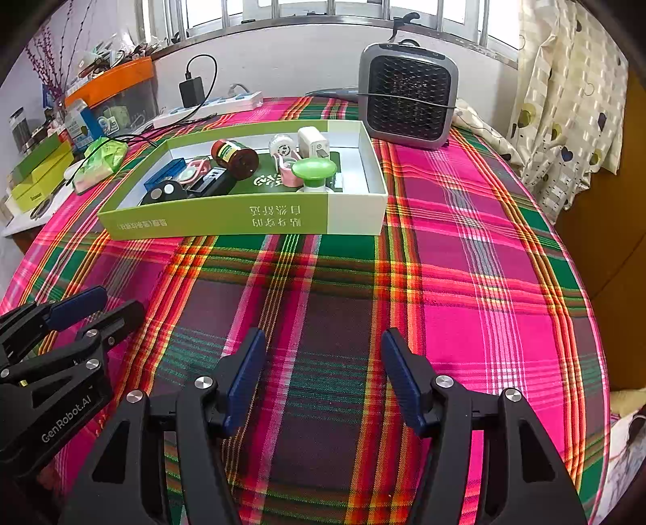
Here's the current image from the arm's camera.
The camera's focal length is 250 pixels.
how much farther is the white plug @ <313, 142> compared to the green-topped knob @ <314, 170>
3.0 centimeters
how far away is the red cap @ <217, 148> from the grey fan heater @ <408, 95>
21.5 centimeters
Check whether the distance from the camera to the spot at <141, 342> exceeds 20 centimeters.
nope
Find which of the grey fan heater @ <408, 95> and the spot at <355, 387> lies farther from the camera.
the grey fan heater @ <408, 95>
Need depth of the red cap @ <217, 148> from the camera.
21.2 centimeters
